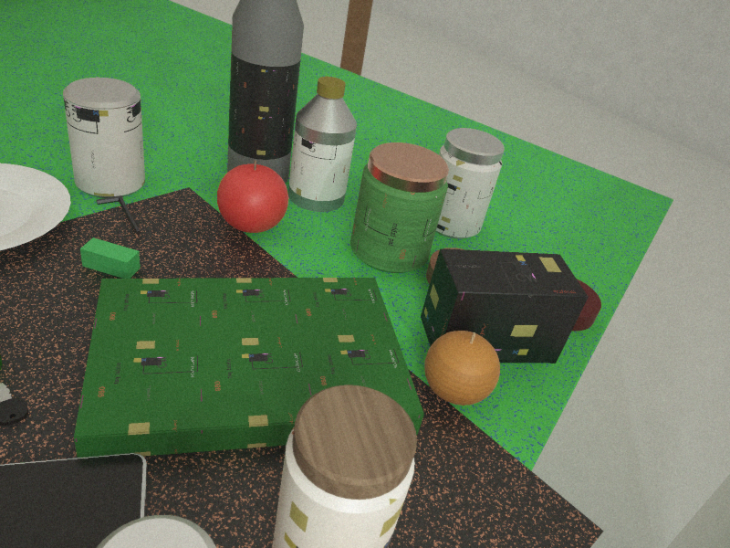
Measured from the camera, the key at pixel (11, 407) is 44 centimeters away.
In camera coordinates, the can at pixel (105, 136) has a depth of 63 centimeters.
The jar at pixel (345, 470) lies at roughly 28 centimeters from the camera.
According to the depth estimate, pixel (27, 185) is 66 centimeters from the camera.
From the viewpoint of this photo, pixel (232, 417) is 44 centimeters away.
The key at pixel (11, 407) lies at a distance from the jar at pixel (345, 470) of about 29 centimeters.
